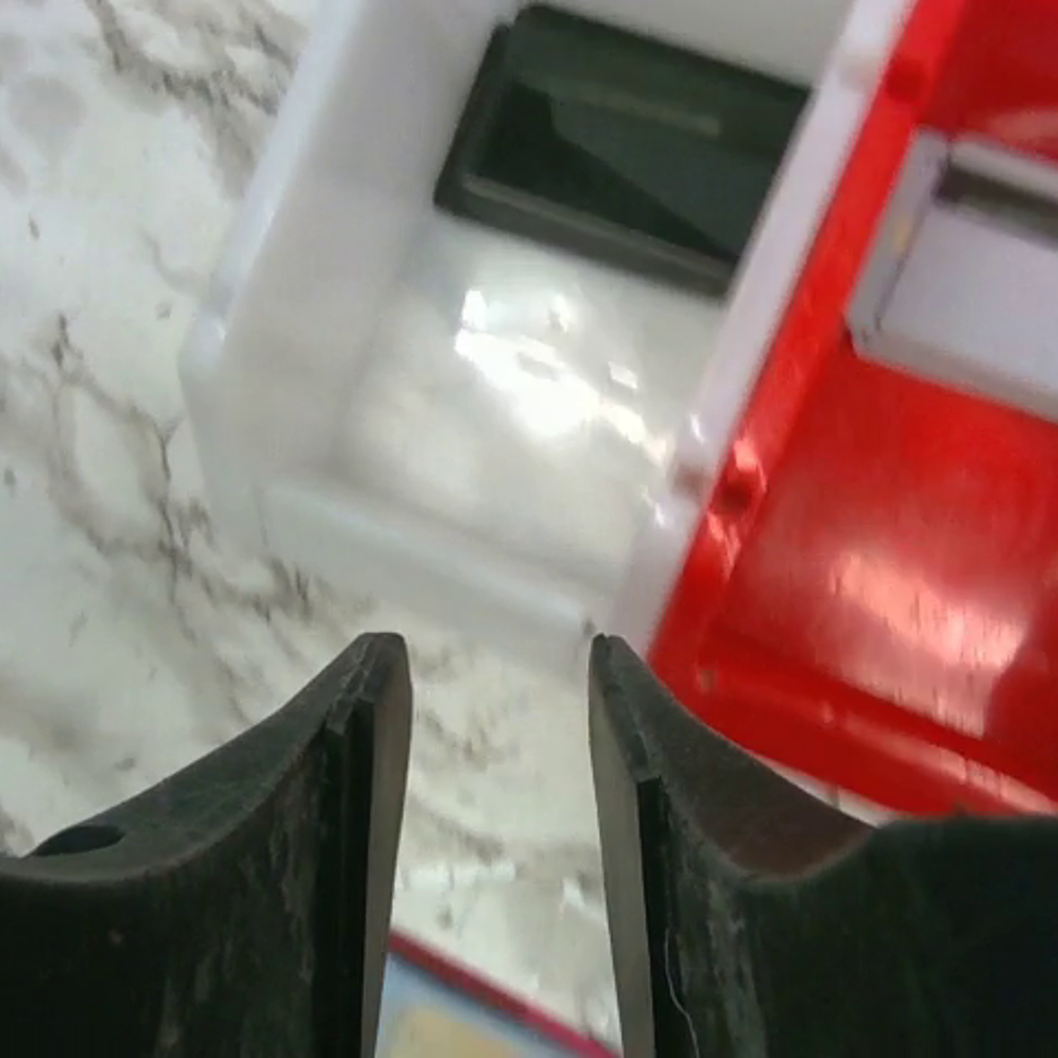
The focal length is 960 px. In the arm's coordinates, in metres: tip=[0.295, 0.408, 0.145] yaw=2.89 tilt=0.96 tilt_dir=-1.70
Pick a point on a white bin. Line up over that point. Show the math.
White bin: at (463, 395)
Going straight down, the gripper lands at: (573, 638)
Error right in the picture ≈ -0.036 m
Error up in the picture ≈ 0.070 m
Picture right, in the arm's axes = (cos(yaw), sin(yaw)) = (cos(2.89), sin(2.89)) = (-0.969, 0.249)
Picture up, in the arm's axes = (-sin(yaw), cos(yaw)) = (-0.249, -0.969)
Move = error right × picture right + error up × picture up = -0.036 × (-0.969, 0.249) + 0.070 × (-0.249, -0.969) = (0.017, -0.077) m
Goal = tip + move = (0.295, 0.408) + (0.017, -0.077) = (0.312, 0.331) m
Distance to move = √(0.017² + (-0.077)²) = 0.079 m
Lined up before the move (within 0.02 m)? 0.079 ≥ 0.02, so no
